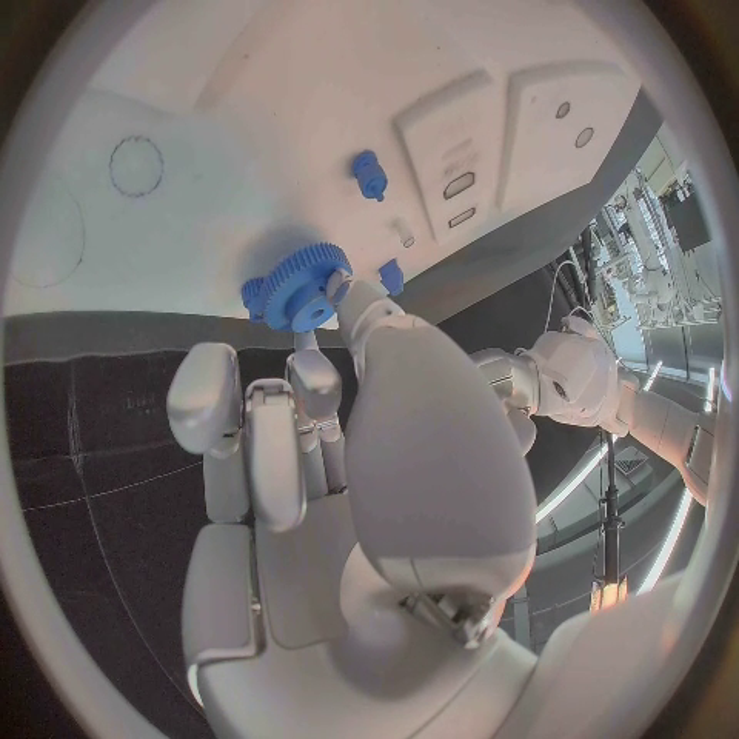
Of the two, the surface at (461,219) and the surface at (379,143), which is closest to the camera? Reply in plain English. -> The surface at (379,143).
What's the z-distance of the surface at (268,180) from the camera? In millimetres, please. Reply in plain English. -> 76mm, roughly.
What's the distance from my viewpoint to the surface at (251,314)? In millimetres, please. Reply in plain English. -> It's roughly 134mm from the lens.
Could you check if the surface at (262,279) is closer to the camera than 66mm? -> no
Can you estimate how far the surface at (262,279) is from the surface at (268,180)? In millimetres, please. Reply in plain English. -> About 67mm, straight-line.
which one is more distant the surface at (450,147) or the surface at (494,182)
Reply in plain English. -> Farther: the surface at (494,182)
